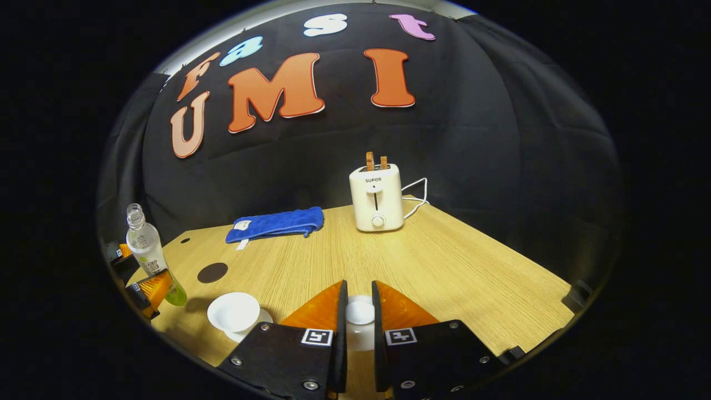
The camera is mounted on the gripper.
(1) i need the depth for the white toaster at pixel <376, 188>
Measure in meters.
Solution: Roughly 0.397 meters.
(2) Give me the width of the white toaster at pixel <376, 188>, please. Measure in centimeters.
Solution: Something like 11.8 centimeters.
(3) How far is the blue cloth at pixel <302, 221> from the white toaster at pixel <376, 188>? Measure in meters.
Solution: My estimate is 0.272 meters.
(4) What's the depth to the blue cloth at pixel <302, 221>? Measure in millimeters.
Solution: About 534 millimeters.
